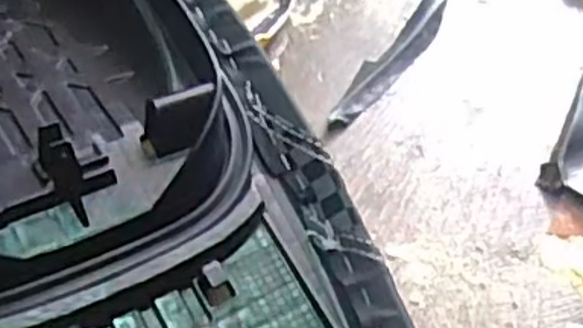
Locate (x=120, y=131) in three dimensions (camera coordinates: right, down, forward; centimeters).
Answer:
(-8.9, -1.7, 45.6)

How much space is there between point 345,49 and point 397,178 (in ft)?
0.703

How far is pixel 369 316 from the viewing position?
0.433 meters

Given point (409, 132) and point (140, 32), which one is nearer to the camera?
point (140, 32)

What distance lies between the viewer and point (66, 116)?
460mm

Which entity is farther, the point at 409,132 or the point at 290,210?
the point at 409,132

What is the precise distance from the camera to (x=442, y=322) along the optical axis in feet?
2.766

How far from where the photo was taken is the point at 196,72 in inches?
19.20

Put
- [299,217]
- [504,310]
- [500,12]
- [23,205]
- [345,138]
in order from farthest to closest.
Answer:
1. [500,12]
2. [345,138]
3. [504,310]
4. [299,217]
5. [23,205]

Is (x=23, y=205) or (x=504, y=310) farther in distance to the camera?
(x=504, y=310)

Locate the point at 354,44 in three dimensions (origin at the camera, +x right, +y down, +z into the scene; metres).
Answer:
(0.082, -0.154, 1.095)

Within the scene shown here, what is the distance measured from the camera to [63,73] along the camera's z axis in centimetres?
48.6

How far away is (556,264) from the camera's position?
88.7cm

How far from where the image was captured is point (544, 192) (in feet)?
3.087

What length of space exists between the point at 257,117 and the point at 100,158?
0.310 ft

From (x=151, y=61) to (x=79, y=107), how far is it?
5.0 centimetres

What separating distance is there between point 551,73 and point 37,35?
2.434ft

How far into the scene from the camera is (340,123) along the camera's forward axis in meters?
1.008

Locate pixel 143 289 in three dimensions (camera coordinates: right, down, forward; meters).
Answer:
(-0.074, 0.063, 0.432)

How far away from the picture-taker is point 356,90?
1045mm

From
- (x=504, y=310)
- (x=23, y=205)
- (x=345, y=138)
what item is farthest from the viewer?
(x=345, y=138)

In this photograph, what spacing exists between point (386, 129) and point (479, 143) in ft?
0.367

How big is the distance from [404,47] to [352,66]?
7.5 cm
